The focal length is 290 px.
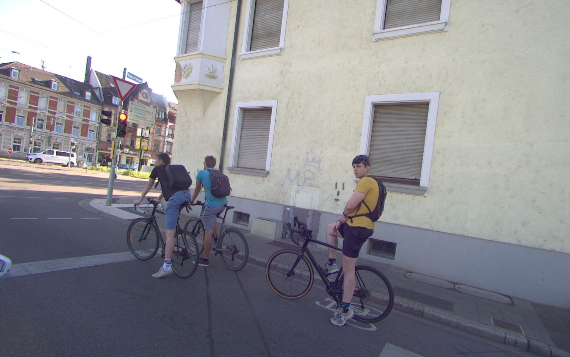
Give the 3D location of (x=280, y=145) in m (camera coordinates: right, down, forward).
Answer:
(-0.15, -1.09, 8.00)

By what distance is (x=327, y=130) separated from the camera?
7299 millimetres

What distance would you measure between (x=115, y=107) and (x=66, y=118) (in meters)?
8.68

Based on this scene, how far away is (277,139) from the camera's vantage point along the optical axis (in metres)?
8.06

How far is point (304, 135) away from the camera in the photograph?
762 cm

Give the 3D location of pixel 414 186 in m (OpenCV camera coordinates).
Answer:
(2.73, -0.01, 6.26)

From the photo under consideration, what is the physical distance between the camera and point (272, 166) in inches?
319

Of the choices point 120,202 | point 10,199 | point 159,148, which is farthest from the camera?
point 159,148

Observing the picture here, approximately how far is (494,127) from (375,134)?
7.44 ft

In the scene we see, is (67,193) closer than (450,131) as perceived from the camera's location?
No

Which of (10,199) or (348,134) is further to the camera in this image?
(10,199)

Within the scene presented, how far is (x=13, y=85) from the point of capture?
4381 cm

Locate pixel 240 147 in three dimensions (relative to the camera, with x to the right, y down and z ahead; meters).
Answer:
(-1.41, -1.13, 8.92)

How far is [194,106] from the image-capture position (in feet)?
31.9

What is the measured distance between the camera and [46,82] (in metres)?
48.6

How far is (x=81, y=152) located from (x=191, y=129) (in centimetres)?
5415

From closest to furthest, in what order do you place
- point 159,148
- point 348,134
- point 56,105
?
point 348,134 → point 56,105 → point 159,148

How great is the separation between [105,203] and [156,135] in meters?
59.3

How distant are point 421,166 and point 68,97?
60061mm

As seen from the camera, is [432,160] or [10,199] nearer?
[432,160]

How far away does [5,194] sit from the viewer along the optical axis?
963 centimetres

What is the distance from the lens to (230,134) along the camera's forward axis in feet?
29.5

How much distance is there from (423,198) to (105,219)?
26.5 ft
